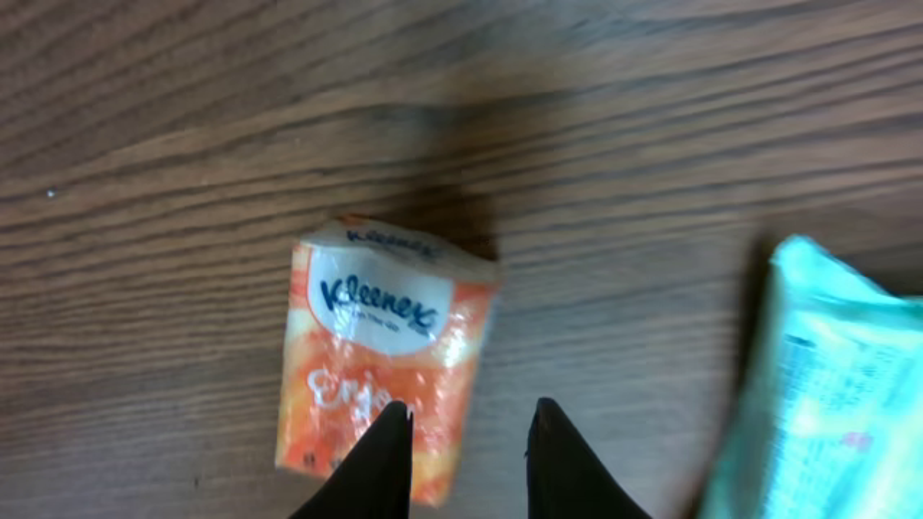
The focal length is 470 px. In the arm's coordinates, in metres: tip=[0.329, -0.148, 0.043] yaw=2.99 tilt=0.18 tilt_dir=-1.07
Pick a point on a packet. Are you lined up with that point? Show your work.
Packet: at (392, 296)
Where the gripper would land: (471, 360)
Gap right in the picture: about -0.019 m
Gap up in the picture: about 0.018 m
Picture right, in the arm's axes = (cos(yaw), sin(yaw)) = (cos(2.99), sin(2.99)) = (-0.989, 0.151)
Picture up, in the arm's axes = (-sin(yaw), cos(yaw)) = (-0.151, -0.989)
Move = gap right * picture right + gap up * picture up = -0.019 * (-0.989, 0.151) + 0.018 * (-0.151, -0.989) = (0.016, -0.021) m
Target = tip + move = (0.329, -0.148) + (0.016, -0.021) = (0.345, -0.169) m
Distance to move = sqrt(0.016^2 + (-0.021)^2) = 0.026 m
Lined up (within 0.02 m)? 0.026 >= 0.02, so no
